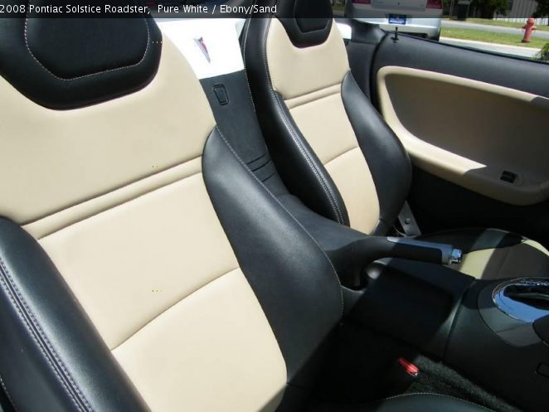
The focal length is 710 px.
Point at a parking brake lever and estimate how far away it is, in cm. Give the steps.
Position in the image: (386, 249)
Endpoints: (337, 259), (459, 249)
Size in the image = √((459 - 337)² + (259 - 249)²) = 122 px
Actual size ≈ 22.5 cm
Distance = focal length · actual size / size in the image = 710 · 22.5 / 122 = 130.9 cm
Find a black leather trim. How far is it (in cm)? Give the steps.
Position in the image: (275, 259)
Endpoints: (213, 132), (320, 363)
Size in the image = √((320 - 213)² + (363 - 132)²) = 255 px
Actual size ≈ 43.9 cm
Distance = focal length · actual size / size in the image = 710 · 43.9 / 255 = 122.2 cm
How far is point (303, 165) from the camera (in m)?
1.534
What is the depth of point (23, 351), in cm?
92.4
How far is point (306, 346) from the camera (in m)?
1.224
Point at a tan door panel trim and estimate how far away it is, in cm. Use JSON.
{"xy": [483, 133], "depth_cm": 183.7}
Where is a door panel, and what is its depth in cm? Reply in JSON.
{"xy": [487, 134], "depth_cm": 183.1}
